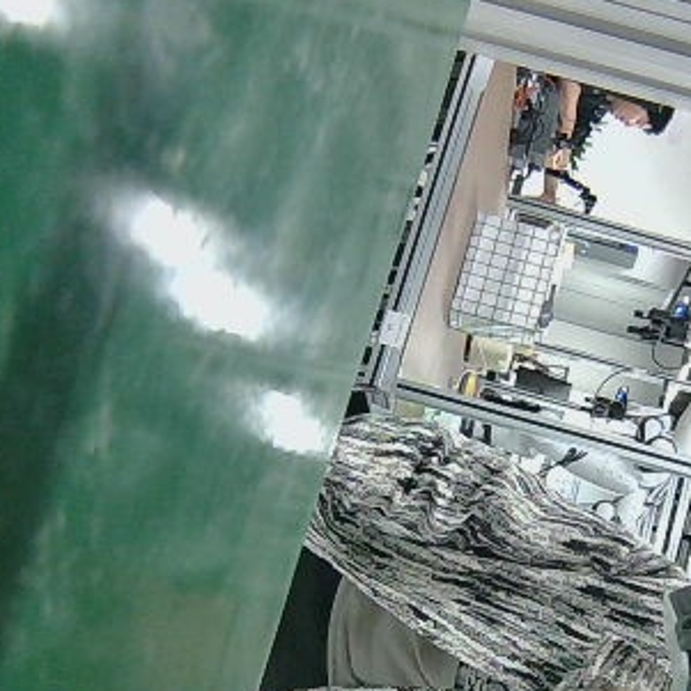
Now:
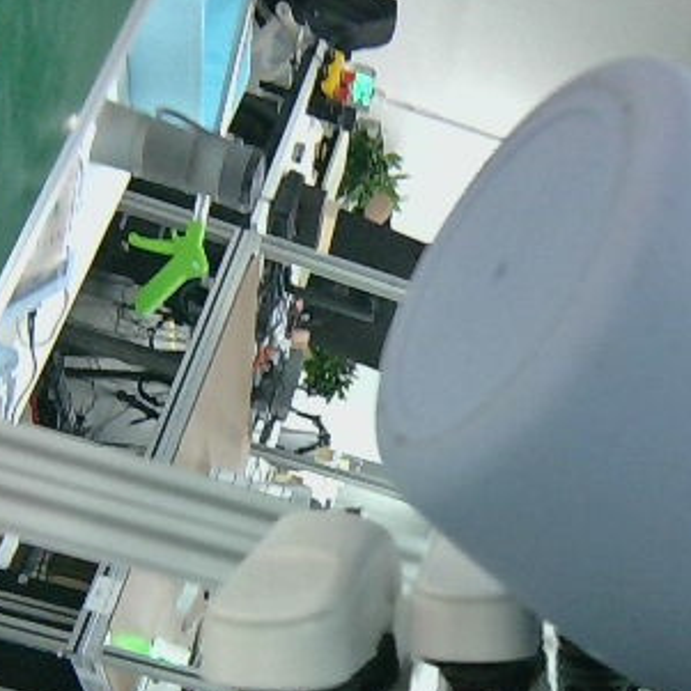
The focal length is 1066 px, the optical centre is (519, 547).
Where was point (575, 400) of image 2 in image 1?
out of view
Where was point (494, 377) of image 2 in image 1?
out of view
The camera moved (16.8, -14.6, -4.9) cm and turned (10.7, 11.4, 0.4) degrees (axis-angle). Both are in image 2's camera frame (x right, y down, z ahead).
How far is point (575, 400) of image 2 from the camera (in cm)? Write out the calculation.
Same point in image 1: out of view, so can't triangulate
Depth ≈ 12.2 cm
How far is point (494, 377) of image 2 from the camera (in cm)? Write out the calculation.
Same point in image 1: out of view, so can't triangulate
Depth ≈ 12.5 cm
